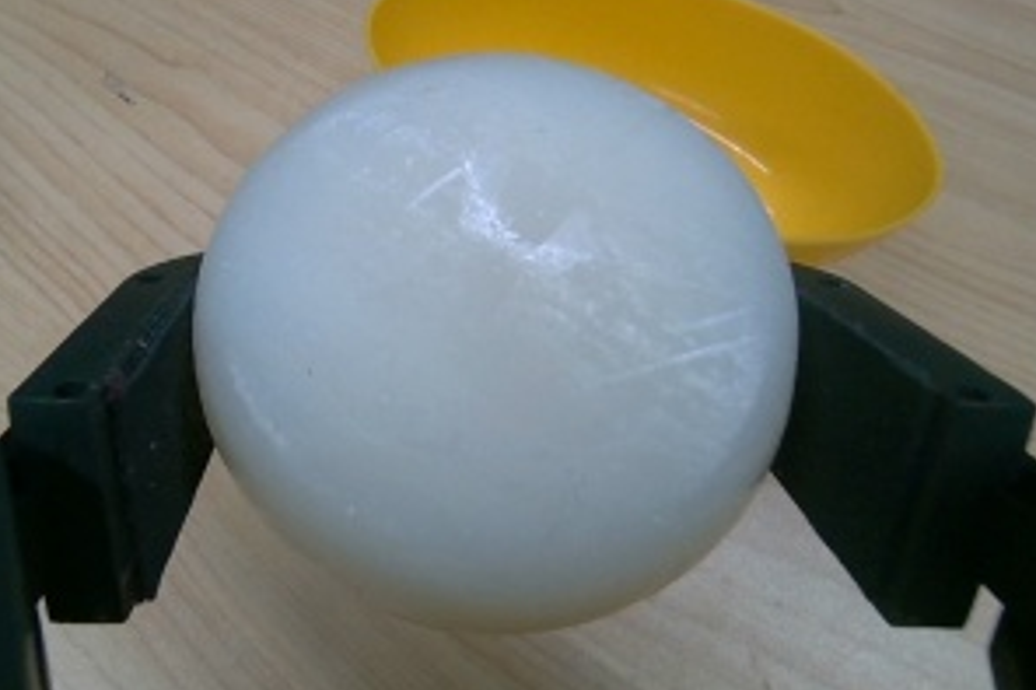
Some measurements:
> Compare the depth of the shallow yellow plastic bowl and the ball; which is closer to the camera?
the ball
> Check whether the width of the ball is under 4.2 centimetres.
no
> How distant is the shallow yellow plastic bowl seen at (820, 131) from the ball seen at (495, 306)? Give it in centimeters.
14.0 centimetres
